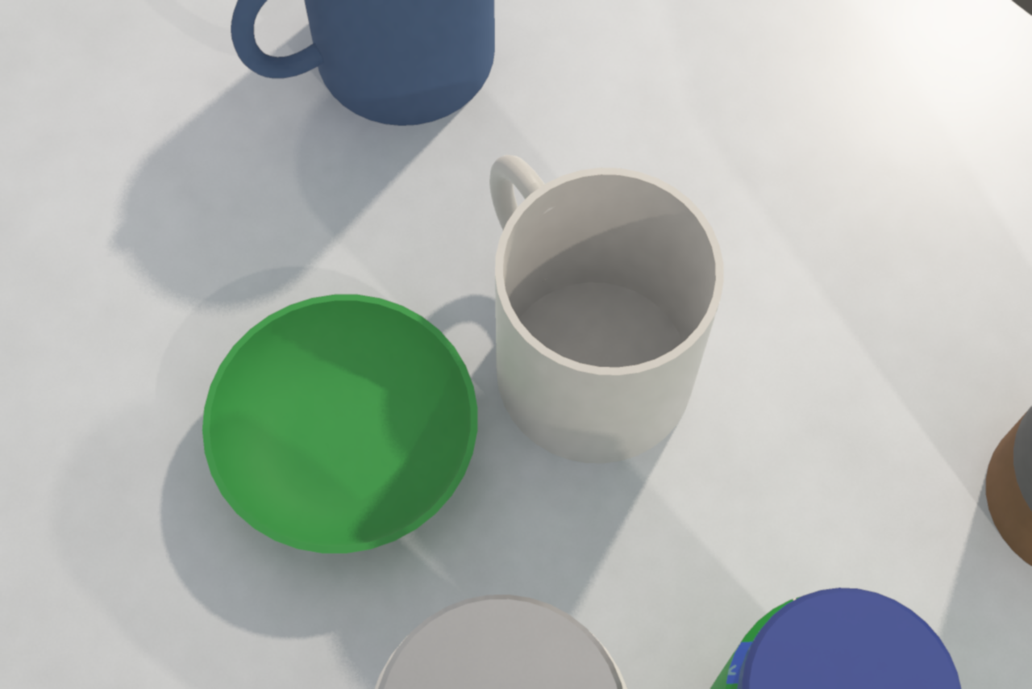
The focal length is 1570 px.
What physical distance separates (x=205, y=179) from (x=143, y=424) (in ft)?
0.40

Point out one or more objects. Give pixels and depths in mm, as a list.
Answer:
- bowl (339, 423): 672 mm

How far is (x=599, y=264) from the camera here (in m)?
0.68

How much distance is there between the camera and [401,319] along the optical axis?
0.67 m

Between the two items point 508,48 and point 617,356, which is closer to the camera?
point 617,356

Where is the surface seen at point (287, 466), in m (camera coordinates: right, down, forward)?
(-0.097, 0.052, 0.664)

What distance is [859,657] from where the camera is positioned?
19.38 inches

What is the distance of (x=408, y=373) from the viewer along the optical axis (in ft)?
2.22

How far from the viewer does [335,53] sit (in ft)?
2.28

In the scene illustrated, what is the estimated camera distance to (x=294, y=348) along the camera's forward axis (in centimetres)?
67.6

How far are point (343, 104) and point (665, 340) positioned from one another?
0.19 metres

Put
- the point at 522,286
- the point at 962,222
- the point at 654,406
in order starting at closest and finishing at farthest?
the point at 654,406, the point at 522,286, the point at 962,222

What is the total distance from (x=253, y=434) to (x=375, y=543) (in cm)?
7.9

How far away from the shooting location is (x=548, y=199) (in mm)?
611

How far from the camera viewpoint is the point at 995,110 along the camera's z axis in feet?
2.42

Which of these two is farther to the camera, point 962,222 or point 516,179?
point 962,222

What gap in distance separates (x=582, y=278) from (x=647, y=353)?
0.144 feet

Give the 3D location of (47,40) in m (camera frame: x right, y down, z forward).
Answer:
(-0.224, -0.145, 0.749)
